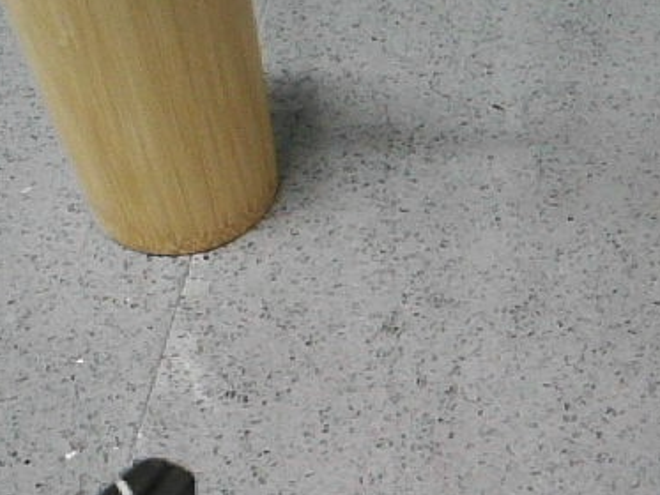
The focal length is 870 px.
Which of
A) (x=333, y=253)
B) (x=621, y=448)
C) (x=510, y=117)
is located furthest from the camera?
(x=510, y=117)

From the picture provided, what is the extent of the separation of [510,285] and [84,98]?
169 millimetres

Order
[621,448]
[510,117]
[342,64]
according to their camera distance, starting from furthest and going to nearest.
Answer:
[342,64] > [510,117] > [621,448]

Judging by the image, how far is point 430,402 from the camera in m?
0.31

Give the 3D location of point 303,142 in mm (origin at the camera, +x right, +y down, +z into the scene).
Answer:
(-12, -48, 400)

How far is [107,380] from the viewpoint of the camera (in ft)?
1.07

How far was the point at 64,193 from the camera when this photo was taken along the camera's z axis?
39.0 centimetres

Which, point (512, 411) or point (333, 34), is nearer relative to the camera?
point (512, 411)

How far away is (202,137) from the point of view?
319 millimetres

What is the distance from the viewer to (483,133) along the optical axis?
0.40 meters

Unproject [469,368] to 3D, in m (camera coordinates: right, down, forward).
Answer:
(0.051, 0.045, 0.316)

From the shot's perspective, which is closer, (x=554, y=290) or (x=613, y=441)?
(x=613, y=441)

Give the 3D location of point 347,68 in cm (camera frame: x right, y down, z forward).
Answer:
(0.9, -8.8, 43.3)

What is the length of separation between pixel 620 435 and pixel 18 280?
0.24 metres

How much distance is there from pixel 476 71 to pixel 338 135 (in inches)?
3.12

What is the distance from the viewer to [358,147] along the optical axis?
0.40 meters

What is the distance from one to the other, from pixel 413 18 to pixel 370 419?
0.23 meters

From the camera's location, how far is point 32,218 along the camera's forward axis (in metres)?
0.38

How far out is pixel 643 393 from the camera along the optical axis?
303 millimetres

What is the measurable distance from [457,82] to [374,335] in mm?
152

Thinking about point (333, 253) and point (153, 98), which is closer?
point (153, 98)

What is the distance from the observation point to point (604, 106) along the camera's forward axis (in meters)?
0.40

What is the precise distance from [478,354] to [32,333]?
16.9cm
